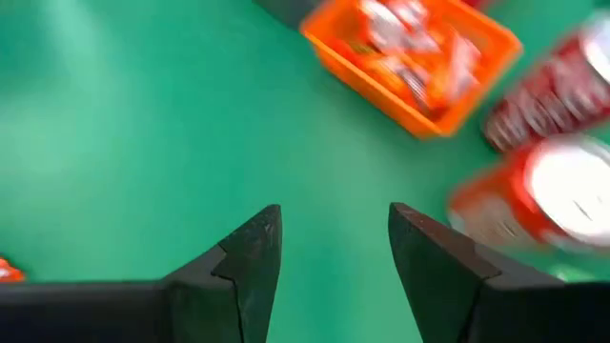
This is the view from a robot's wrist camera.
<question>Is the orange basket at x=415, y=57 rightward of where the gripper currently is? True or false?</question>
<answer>true</answer>
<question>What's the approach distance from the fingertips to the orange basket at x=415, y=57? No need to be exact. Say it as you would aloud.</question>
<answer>twenty-two centimetres</answer>
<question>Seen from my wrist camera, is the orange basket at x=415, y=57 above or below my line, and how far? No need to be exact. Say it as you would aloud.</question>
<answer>five centimetres up</answer>
